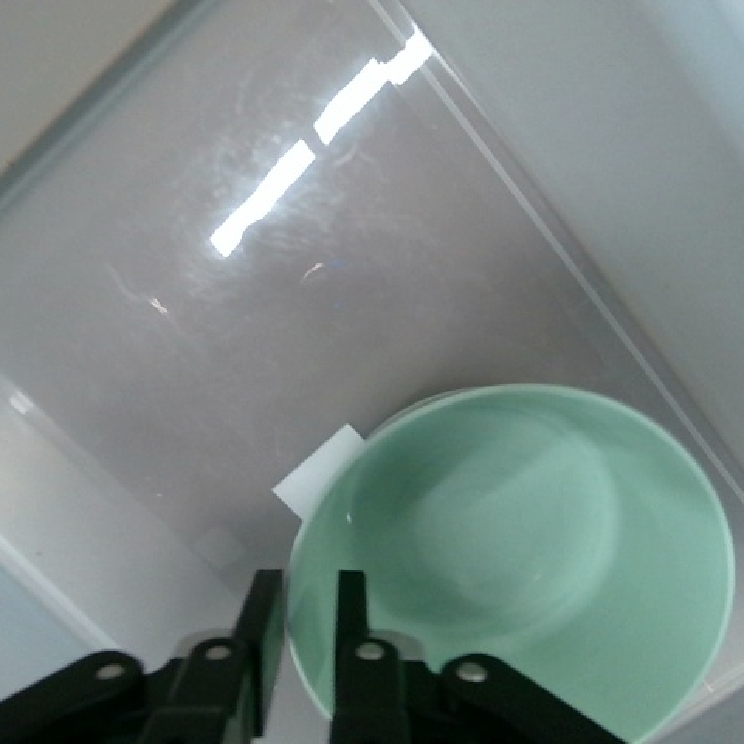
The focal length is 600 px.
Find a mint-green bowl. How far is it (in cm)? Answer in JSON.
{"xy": [526, 526], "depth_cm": 20.2}
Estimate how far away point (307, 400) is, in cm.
19.5
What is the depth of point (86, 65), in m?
0.17
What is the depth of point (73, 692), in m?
0.10
